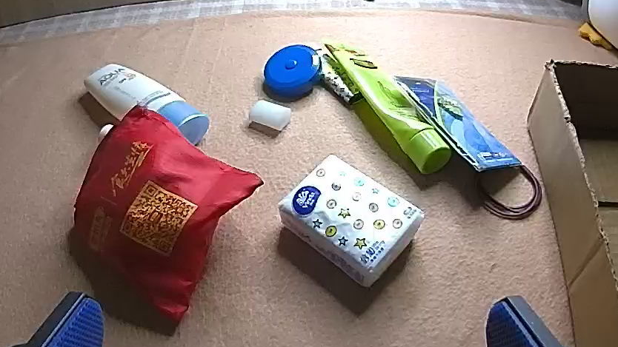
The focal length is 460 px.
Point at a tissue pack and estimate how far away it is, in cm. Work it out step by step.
Location: (349, 219)
Edges: (302, 181), (400, 255)
Span in pixels = sqrt((400 - 302)^2 + (255 - 181)^2) = 123 px
Real span ≈ 7.5 cm
Distance from the camera = focal length * real span / span in pixels = 460 * 7.5 / 123 = 28.0 cm
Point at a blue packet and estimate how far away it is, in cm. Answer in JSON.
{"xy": [468, 134], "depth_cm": 31.2}
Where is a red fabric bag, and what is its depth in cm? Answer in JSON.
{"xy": [154, 209], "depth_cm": 25.4}
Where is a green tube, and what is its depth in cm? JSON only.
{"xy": [394, 115], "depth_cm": 32.3}
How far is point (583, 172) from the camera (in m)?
0.229
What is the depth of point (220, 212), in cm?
26.0
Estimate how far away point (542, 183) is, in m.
0.301
